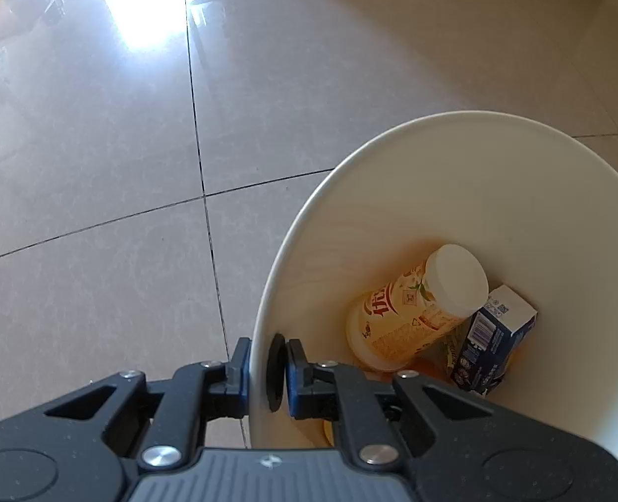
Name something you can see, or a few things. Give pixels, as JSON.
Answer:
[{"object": "cream-white trash bin", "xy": [522, 184]}, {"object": "white cap", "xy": [459, 280]}, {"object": "small blue carton", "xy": [492, 338]}]

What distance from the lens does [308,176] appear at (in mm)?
460

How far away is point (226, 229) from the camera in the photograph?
1.383ft

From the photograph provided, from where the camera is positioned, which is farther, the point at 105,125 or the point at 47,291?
the point at 105,125

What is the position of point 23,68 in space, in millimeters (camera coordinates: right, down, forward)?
(-612, -416, 558)

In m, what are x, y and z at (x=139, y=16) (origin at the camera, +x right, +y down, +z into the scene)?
(-0.333, -0.490, 0.592)

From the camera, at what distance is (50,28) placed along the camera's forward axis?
1.995 ft

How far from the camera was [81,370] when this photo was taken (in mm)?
360

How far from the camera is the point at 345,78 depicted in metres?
0.528

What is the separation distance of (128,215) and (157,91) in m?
0.224

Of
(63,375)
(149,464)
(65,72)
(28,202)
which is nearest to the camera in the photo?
(149,464)

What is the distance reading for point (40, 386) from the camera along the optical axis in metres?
0.350

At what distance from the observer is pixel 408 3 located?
61.5 cm

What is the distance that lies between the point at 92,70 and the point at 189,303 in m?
0.496

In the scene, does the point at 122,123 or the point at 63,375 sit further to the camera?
the point at 122,123

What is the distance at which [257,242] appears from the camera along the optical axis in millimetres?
417

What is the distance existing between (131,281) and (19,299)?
0.184 m

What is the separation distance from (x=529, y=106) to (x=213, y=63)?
54.7 centimetres
